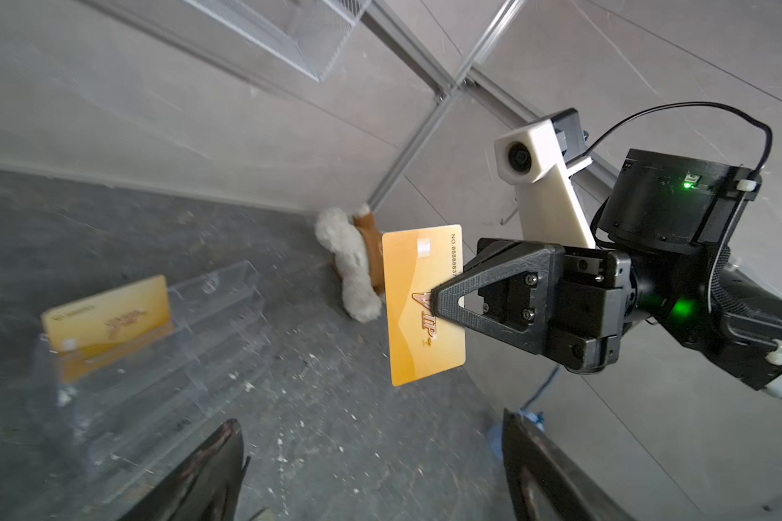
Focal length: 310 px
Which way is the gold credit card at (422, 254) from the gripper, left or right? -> Right.
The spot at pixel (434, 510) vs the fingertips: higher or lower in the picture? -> Lower.
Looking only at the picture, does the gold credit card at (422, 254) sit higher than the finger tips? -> Yes.
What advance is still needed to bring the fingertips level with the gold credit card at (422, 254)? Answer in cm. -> Around 10.8 centimeters.
